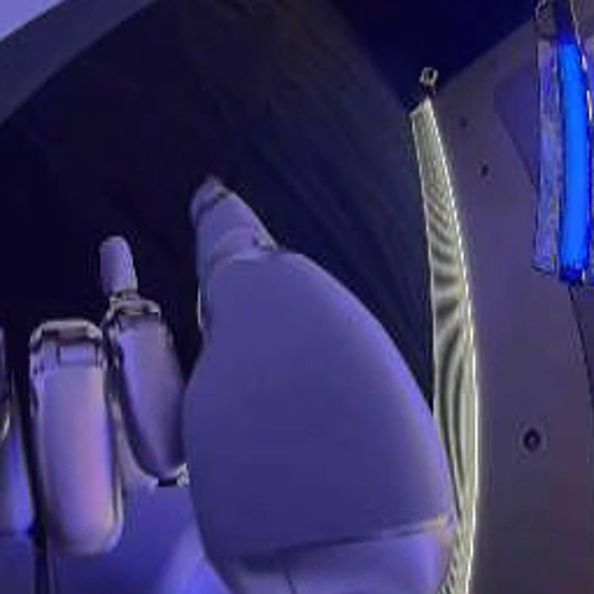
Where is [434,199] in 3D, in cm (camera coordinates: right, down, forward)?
(95.7, -51.9, 207.8)

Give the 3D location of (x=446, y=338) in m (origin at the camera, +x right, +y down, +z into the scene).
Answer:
(0.767, 0.164, 1.558)

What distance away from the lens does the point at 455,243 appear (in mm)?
1794

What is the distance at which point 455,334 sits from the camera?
153.5cm

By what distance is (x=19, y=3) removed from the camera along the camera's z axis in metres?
0.134

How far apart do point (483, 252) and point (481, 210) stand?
0.254 metres

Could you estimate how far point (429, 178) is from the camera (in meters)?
2.201

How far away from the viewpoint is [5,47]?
0.498 ft

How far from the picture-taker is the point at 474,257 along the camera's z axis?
1664 mm

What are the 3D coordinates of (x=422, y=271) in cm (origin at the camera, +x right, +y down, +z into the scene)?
(69.9, -11.1, 171.5)

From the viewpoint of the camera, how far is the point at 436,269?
180.5cm

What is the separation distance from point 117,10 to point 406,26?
9.331ft

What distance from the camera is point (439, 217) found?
1979mm

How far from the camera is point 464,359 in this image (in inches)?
56.60

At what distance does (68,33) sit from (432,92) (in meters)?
3.097
